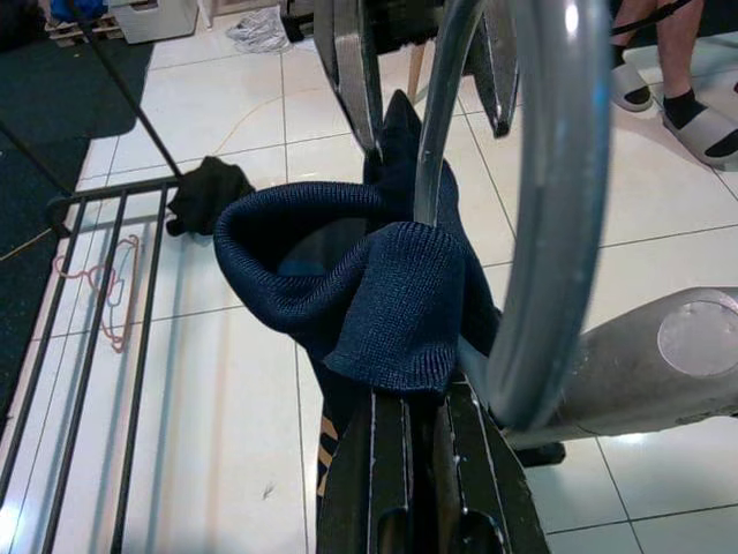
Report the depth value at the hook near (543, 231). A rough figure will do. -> 54 millimeters
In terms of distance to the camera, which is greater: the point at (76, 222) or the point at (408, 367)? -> the point at (76, 222)
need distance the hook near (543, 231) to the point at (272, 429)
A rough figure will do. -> 971 millimeters
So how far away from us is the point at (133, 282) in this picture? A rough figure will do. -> 1166 millimeters
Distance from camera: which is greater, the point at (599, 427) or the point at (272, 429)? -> the point at (272, 429)
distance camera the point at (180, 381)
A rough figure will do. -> 1020 millimeters
